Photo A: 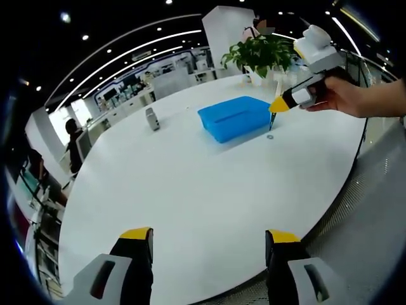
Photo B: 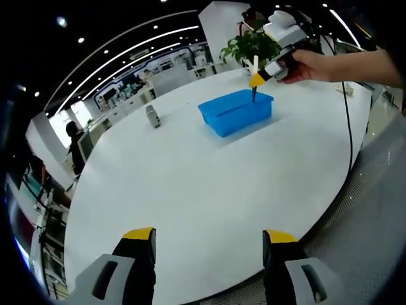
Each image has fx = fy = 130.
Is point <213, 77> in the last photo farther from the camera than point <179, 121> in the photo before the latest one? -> yes
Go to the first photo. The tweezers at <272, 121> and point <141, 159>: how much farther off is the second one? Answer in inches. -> 3.4 inches
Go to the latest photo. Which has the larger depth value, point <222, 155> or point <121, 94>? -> point <121, 94>
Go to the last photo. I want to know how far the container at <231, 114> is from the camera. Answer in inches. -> 10.4 inches
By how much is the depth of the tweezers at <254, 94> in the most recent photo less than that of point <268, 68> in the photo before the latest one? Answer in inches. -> 8.9 inches
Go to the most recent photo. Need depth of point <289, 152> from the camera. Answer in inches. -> 8.5 inches
